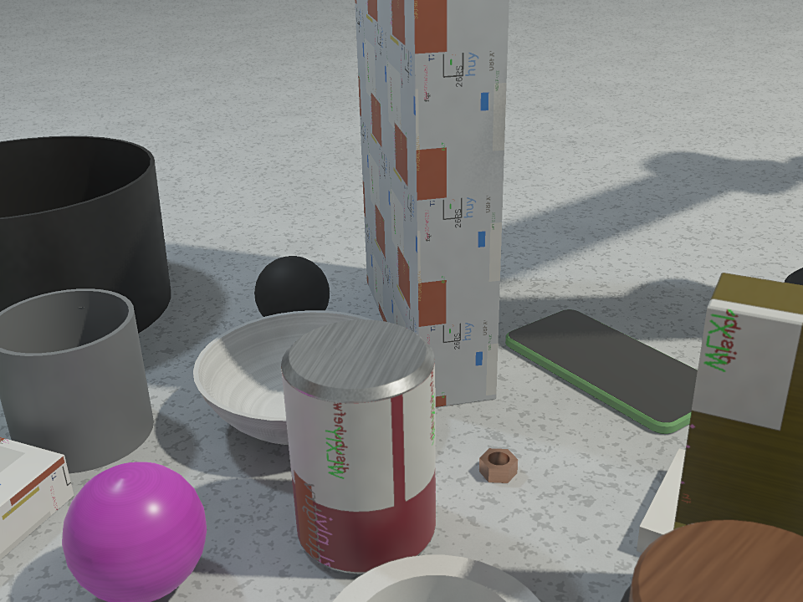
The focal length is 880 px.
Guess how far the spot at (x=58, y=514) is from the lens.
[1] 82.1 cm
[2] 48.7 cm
[2] 48.7 cm
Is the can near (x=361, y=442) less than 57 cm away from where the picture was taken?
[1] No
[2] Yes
[2] Yes
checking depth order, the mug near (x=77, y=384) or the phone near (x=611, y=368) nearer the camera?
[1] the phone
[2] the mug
[2] the mug
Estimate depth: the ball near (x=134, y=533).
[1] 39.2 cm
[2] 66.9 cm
[1] 39.2 cm
